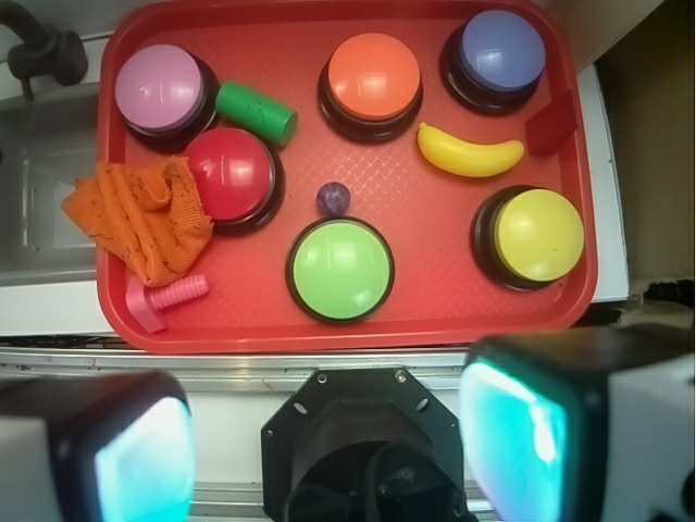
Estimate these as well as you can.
the red button @ (231, 175) range from camera: 10.4 in
the red tray @ (435, 315) depth: 11.6 in
depth reading for the green button @ (339, 269): 10.5 in
the purple button @ (500, 51) distance to camera: 10.8 in
the small dark purple ball @ (334, 198) depth value: 10.8 in
pixel (148, 219) depth from viewpoint: 11.2 in
depth at pixel (525, 44): 10.8 in
depth at pixel (282, 127): 10.7 in
